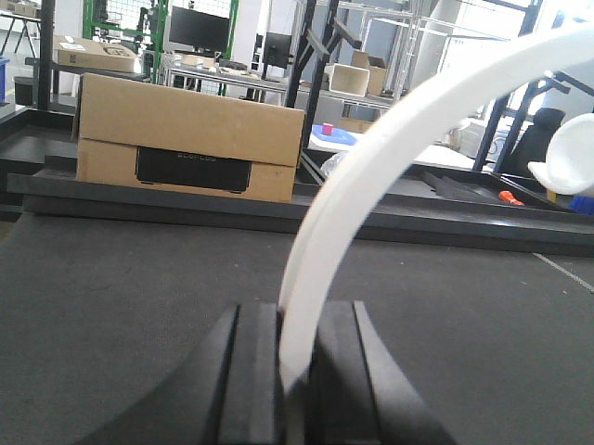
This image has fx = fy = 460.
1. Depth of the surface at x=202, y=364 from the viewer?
0.085 m.
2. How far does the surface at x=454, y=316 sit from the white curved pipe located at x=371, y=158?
0.860 m.
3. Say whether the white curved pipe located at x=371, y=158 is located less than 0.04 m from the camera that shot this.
No.
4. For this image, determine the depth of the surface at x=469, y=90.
0.089 m.
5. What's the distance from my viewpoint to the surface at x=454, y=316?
0.866 m.
